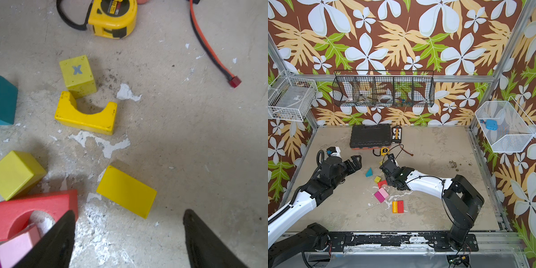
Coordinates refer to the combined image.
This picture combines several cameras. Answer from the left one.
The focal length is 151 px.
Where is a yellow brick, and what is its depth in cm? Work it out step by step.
Pixel: (126, 191)
Endpoints: (101, 177), (152, 205)
Span in the image = sqrt((152 - 101)**2 + (205 - 177)**2) = 58 px
True span ~ 5.9 cm
Depth = focal length * true span / span in the image = 151 * 5.9 / 58 = 15.4 cm
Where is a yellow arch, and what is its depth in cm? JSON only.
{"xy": [84, 118], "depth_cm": 14.9}
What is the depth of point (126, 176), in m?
0.158
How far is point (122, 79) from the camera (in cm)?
19.2
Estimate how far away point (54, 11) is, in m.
0.201
